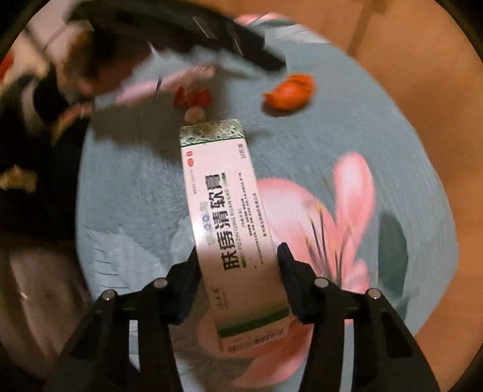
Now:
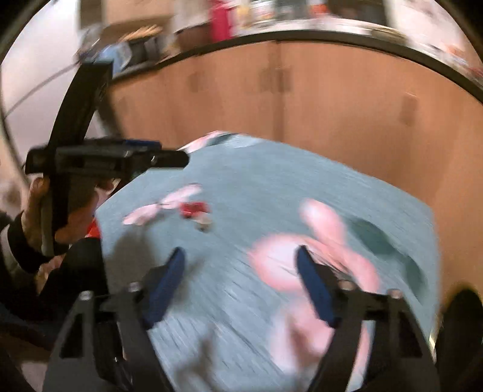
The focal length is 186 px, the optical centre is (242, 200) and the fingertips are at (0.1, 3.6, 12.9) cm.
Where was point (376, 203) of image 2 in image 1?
[420, 209]
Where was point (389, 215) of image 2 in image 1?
[425, 238]
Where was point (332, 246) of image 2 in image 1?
[343, 232]
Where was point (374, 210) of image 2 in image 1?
[414, 216]
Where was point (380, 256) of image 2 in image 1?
[382, 279]
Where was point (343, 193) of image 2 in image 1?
[397, 168]
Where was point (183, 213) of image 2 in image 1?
[178, 101]
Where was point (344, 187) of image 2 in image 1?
[402, 161]
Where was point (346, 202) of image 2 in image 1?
[393, 183]
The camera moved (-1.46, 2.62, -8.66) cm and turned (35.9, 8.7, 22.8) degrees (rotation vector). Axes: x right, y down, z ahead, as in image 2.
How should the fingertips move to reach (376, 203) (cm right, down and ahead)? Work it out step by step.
In image 1: (420, 209)
Lens distortion: too large to triangulate
Estimated depth ≈ 24.9 cm
Right of the camera ≈ 22.1 cm
Down from the camera ≈ 0.5 cm
Offset = (right, down, depth) − fingertips = (22.1, 0.5, 24.9) − (0.1, 3.6, 12.9) = (22.0, -3.1, 12.0) cm
Between the fingers? no
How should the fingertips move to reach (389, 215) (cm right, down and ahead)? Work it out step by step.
In image 1: (425, 238)
Lens distortion: too large to triangulate
Estimated depth ≈ 22.8 cm
Right of the camera ≈ 23.6 cm
Down from the camera ≈ 2.4 cm
Offset = (right, down, depth) − fingertips = (23.6, 2.4, 22.8) − (0.1, 3.6, 12.9) = (23.5, -1.2, 9.9) cm
Between the fingers? no
